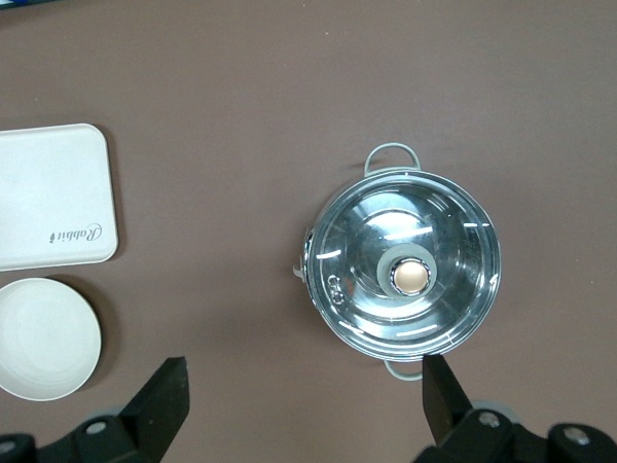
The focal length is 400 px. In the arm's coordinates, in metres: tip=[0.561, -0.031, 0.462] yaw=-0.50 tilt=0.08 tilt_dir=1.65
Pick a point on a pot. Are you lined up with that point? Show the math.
Pot: at (411, 272)
Spot straight below the gripper: (334, 247)
Error right in the image ~ 0.090 m
Error up in the image ~ -0.015 m
Image right, in the arm's axes = (cos(yaw), sin(yaw)) = (cos(-0.50), sin(-0.50)) = (0.878, -0.479)
Image up, in the arm's axes = (-sin(yaw), cos(yaw)) = (0.479, 0.878)
Move = error right * image right + error up * image up = 0.090 * (0.878, -0.479) + (-0.015) * (0.479, 0.878) = (0.072, -0.056) m
Goal = tip + move = (0.561, -0.031) + (0.072, -0.056) = (0.633, -0.087) m
Distance to move = sqrt(0.072**2 + (-0.056)**2) = 0.091 m
Lined up (within 0.02 m)? 0.091 >= 0.02, so no
